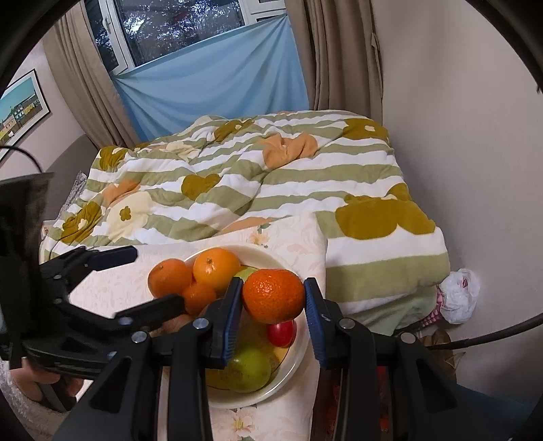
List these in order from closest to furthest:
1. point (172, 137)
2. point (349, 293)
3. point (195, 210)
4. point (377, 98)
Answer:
point (349, 293)
point (195, 210)
point (377, 98)
point (172, 137)

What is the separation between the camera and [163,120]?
50.10 inches

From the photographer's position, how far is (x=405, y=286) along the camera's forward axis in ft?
1.101

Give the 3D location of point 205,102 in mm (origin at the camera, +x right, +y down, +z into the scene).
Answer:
(-460, -899, 1186)

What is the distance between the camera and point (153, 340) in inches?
2.67

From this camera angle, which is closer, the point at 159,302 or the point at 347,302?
the point at 159,302

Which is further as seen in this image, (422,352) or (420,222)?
(420,222)

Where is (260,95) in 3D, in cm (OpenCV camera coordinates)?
(-7.6, -90.3, 116.2)

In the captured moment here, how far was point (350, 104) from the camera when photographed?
1.039 metres

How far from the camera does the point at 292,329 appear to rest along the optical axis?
0.191m

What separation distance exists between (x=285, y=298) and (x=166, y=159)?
3.182 feet

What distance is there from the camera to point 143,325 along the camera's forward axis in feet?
0.315

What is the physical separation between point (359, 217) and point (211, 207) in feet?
1.249

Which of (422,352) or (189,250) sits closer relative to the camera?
(422,352)

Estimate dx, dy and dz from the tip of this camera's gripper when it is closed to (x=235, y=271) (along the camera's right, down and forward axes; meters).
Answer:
(-0.044, 0.009, 0.104)

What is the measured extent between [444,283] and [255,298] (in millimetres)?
597

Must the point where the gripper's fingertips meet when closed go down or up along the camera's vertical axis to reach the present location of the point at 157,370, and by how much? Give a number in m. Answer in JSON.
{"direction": "down", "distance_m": 0.019}

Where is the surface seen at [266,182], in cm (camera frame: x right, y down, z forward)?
(-2.0, -16.9, 69.3)

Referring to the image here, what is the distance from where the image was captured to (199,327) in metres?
0.075

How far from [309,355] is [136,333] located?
0.170 m

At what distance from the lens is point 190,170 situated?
2.513 ft

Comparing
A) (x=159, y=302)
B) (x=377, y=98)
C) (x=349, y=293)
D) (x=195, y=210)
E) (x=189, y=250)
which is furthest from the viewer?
(x=377, y=98)

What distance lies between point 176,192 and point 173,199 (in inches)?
1.15

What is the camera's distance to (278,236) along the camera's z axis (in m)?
0.295

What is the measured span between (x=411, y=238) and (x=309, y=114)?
885 mm

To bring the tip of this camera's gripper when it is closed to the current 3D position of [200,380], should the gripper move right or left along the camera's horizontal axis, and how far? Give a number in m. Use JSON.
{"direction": "left", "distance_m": 0.024}

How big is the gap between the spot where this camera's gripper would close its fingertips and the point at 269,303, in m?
0.025
